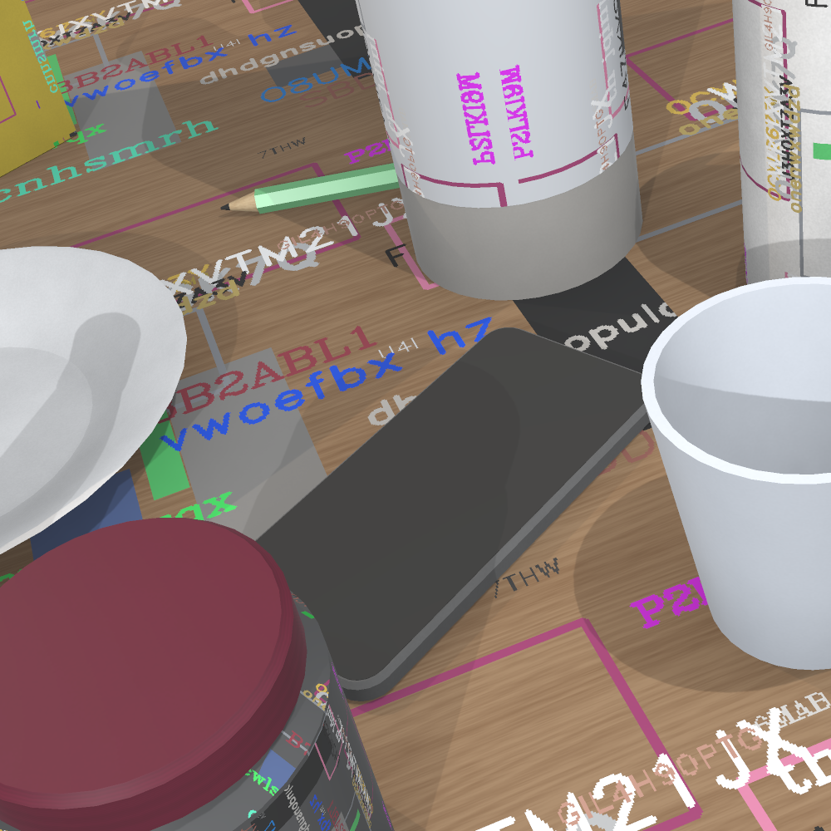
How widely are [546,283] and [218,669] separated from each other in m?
0.26

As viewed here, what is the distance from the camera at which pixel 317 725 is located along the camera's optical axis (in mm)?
278

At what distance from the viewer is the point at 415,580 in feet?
1.31

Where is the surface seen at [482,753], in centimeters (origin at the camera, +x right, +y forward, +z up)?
(1.7, 36.0, -8.7)

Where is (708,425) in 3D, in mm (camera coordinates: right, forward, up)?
(77, 368, -3)

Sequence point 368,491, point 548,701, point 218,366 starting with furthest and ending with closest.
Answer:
point 218,366
point 368,491
point 548,701

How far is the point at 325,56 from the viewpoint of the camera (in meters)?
0.68

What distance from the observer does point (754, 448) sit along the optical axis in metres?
0.38

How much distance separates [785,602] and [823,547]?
0.03m

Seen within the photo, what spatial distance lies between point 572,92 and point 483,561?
16.1cm

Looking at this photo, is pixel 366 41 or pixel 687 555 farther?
pixel 366 41

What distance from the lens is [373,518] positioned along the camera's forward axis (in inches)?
16.57

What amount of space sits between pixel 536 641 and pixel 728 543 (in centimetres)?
7.4

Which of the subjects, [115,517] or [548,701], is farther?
[115,517]

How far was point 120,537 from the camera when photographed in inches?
11.90

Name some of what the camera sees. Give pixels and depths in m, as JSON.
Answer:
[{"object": "phone", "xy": [449, 498], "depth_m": 0.421}]

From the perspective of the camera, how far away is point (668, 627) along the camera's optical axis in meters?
0.38

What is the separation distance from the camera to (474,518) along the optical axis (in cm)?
41.2
